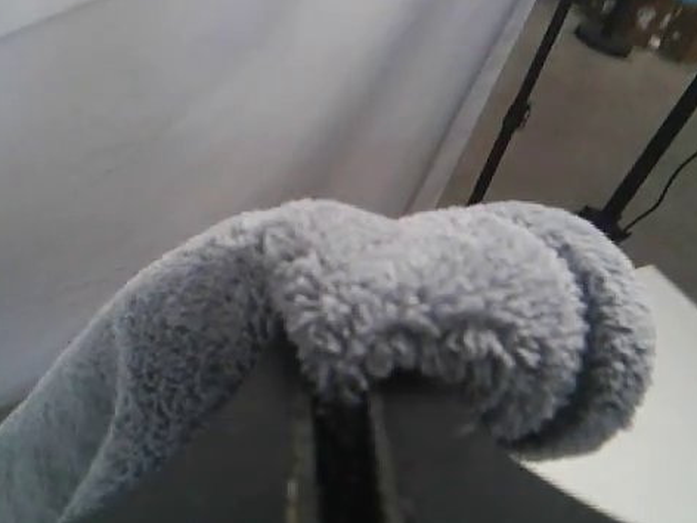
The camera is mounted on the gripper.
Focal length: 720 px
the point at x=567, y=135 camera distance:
285.7cm.
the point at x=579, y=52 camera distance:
363.2cm.
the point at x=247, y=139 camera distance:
112.4cm.
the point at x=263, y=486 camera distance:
6.8cm.
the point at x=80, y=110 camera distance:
91.1cm.
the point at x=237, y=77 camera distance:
101.5cm.
